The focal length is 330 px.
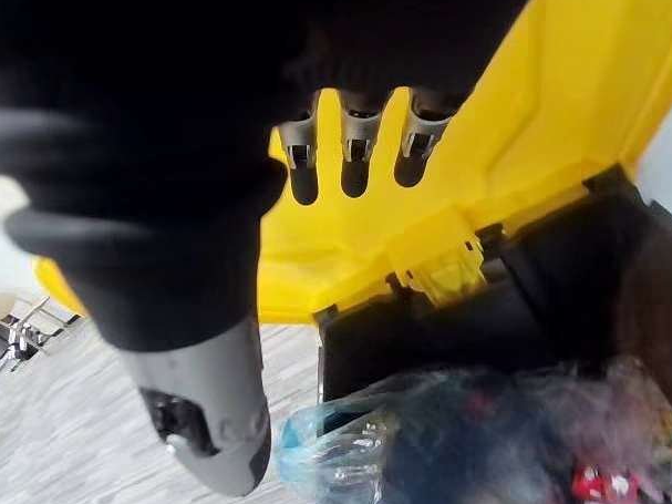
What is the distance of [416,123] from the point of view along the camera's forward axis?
0.125m

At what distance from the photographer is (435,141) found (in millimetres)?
141

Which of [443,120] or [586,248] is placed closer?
[443,120]

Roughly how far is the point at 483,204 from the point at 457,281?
93mm

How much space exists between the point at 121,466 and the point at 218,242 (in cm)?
174.2

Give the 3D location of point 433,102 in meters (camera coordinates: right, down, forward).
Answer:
(0.028, -0.043, 0.100)

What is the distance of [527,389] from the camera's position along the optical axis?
306mm

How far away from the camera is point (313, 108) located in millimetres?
138

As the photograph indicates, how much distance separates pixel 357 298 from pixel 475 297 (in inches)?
5.57

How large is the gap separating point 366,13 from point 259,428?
8.4 centimetres

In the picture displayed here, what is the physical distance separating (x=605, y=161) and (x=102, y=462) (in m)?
1.986

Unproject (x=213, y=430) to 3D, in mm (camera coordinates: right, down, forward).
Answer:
(-26, 37, 68)

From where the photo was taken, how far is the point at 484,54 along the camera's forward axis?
7.0cm

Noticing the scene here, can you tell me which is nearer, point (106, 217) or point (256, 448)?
point (106, 217)

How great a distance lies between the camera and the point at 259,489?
80.2cm

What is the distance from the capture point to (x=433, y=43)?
0.206 ft

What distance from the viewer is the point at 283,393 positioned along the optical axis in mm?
968

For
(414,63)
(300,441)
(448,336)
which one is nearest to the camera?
(414,63)

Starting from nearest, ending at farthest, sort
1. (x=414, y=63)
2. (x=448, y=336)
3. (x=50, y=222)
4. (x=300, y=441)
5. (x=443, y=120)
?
(x=50, y=222)
(x=414, y=63)
(x=443, y=120)
(x=300, y=441)
(x=448, y=336)

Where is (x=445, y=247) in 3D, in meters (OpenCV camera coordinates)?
(0.129, -0.005, 0.404)

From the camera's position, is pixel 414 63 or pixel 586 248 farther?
pixel 586 248

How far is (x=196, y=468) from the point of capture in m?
0.072
